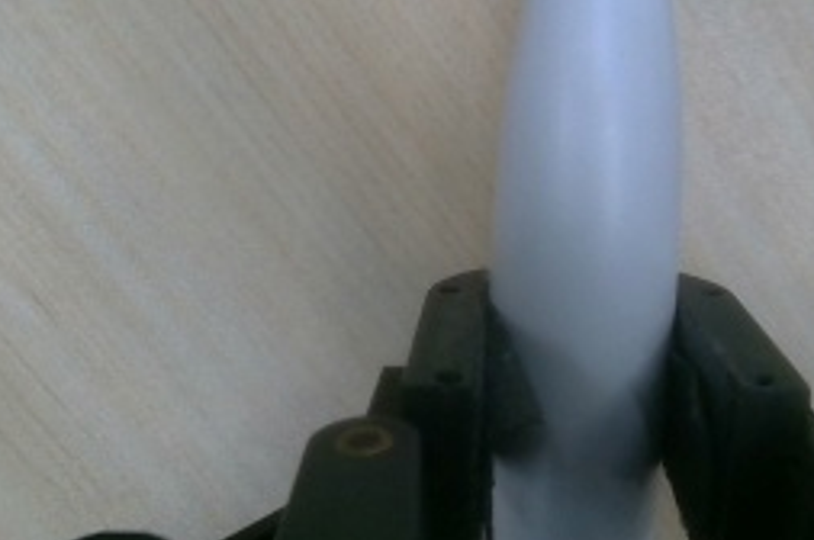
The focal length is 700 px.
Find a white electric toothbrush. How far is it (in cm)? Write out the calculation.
Position in the image: (587, 200)
Opposite edges: (493, 279), (674, 279)
Size in pixels = 674 − 493 = 181 px
Actual size ≈ 2.2 cm
Distance = focal length × actual size / size in pixels = 700 × 2.2 / 181 = 8.5 cm
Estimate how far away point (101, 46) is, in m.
0.111
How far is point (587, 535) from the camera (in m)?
0.089
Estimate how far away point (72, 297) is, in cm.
12.0
